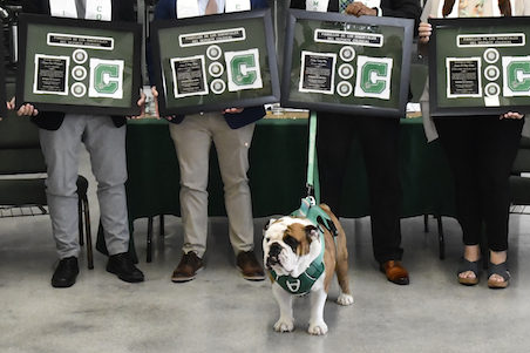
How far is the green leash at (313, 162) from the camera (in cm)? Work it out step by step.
Edges: (315, 112), (315, 200)
Real size ~ 37.0 cm
Size in the image = 200 - 112 = 88 px
Focal length ~ 810 px
Distance = focal length * real size / size in the image = 810 * 37.0 / 88 = 340.6 cm
